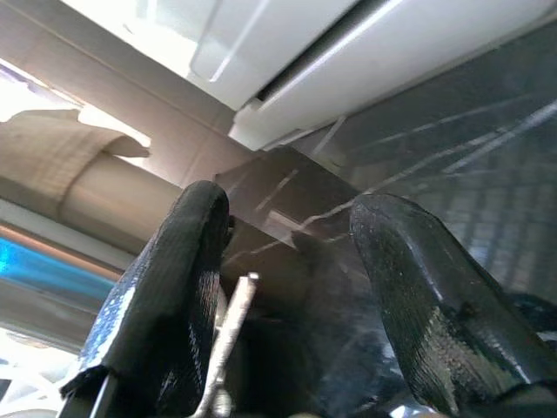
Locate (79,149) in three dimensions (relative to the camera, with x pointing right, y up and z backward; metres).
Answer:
(-0.224, 0.064, -0.385)

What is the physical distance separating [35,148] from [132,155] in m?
0.10

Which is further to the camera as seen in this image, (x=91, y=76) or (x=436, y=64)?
(x=91, y=76)

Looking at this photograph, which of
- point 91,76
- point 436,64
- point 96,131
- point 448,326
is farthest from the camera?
point 91,76

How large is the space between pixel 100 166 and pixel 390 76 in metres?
0.33

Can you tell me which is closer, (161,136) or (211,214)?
(211,214)

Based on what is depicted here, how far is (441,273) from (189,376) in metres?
0.05

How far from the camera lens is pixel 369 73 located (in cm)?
24.9

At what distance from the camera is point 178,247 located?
6.4 cm

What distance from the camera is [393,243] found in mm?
73

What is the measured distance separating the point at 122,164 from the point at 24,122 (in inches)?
4.13

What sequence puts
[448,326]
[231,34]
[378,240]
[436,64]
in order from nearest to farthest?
[448,326], [378,240], [436,64], [231,34]

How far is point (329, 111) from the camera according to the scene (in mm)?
329

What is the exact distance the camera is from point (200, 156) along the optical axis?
0.59 metres

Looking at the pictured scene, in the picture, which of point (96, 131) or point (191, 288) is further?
point (96, 131)

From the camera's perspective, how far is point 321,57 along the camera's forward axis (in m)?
0.26

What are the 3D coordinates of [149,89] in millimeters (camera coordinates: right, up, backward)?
(-216, 192, -568)

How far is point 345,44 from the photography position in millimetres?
233

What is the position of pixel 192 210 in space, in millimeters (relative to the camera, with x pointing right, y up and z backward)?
(-19, -1, -75)

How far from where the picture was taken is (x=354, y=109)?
0.31 meters

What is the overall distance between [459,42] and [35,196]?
0.39m

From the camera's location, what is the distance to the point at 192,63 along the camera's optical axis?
0.37 m

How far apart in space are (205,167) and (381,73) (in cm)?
39.9
